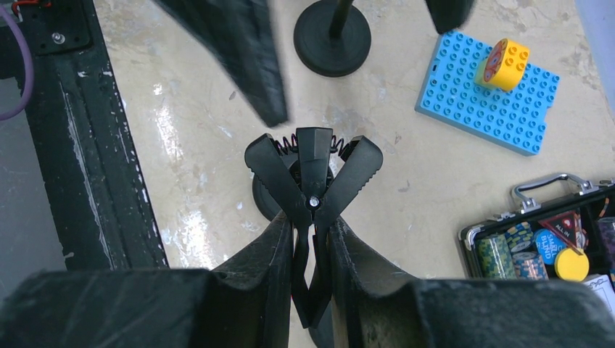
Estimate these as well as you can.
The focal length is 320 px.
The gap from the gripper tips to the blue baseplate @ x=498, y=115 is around 422mm.
